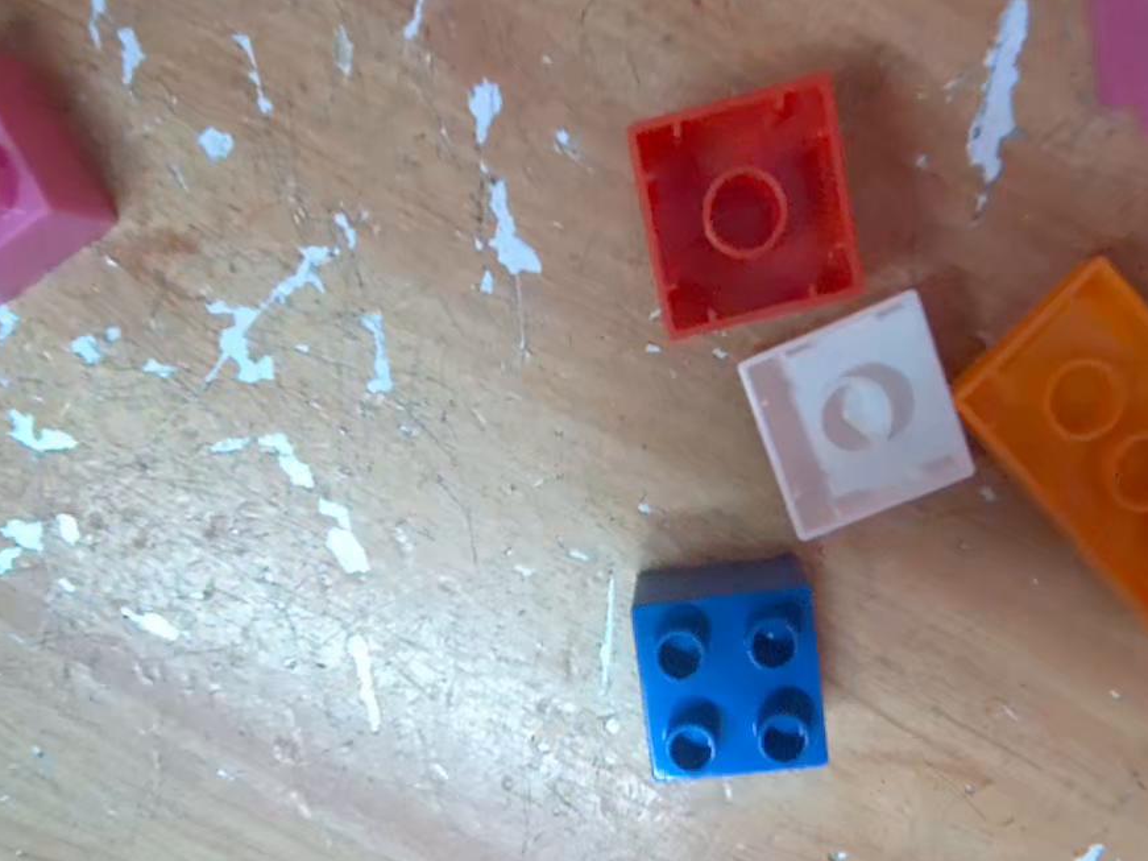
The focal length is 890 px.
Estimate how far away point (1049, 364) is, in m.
0.152
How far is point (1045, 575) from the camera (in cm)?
16.9
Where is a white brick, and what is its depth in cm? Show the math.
Pixel: (854, 414)
Opposite edges: (767, 447), (947, 384)
Apparent size = √((947 - 767)² + (447 - 384)²) = 191 px
Actual size ≈ 3.2 cm
Distance = focal length × actual size / apparent size = 890 × 3.2 / 191 = 14.9 cm
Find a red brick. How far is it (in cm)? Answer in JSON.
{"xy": [745, 201], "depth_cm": 14.4}
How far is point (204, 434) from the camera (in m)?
0.176
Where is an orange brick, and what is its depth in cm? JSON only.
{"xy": [1147, 460], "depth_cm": 15.3}
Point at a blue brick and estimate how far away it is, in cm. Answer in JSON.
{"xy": [729, 669], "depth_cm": 15.7}
